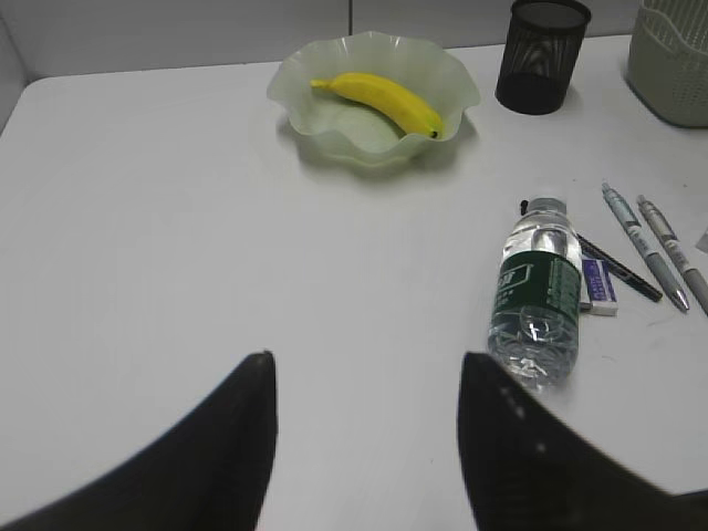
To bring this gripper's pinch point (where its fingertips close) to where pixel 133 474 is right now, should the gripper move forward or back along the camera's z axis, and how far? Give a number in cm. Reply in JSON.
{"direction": "back", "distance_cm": 4.7}

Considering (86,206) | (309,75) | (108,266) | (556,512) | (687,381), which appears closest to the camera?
(556,512)

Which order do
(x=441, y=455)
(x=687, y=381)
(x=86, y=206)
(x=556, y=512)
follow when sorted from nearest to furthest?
(x=556, y=512)
(x=441, y=455)
(x=687, y=381)
(x=86, y=206)

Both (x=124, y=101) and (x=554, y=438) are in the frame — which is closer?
(x=554, y=438)

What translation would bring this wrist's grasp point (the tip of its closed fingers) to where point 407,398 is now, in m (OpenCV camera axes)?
(0.035, 0.072, 0.262)

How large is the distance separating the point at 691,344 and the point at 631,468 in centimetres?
12.0

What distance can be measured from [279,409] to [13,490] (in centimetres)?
16.7

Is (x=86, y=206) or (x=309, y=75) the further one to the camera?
(x=309, y=75)

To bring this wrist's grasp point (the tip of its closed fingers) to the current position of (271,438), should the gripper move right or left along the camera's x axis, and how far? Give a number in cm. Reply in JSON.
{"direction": "left", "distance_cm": 2.0}

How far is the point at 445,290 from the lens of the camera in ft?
1.47

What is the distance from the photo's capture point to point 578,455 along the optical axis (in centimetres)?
7.8

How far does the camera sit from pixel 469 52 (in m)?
0.71

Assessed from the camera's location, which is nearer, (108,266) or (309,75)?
(108,266)

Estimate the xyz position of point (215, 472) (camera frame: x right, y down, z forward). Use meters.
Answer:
(-0.019, 0.032, 0.077)

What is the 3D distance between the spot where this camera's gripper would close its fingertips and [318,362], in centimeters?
28.7

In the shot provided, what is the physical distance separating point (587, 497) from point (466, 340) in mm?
355

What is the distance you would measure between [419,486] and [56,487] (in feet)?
0.74

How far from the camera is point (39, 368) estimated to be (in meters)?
0.40

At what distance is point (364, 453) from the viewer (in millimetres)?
356

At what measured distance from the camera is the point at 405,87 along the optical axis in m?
0.59

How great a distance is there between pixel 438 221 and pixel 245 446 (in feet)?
1.39

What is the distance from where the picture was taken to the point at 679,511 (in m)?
0.06

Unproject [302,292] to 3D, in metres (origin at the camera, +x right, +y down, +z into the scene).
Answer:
(-0.042, 0.038, 0.445)

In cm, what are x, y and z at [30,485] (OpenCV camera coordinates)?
(-20.1, 14.9, 34.0)

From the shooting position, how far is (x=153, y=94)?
0.64 meters

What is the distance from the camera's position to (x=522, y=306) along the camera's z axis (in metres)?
0.37

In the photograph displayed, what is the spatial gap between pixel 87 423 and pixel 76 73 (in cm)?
47.1
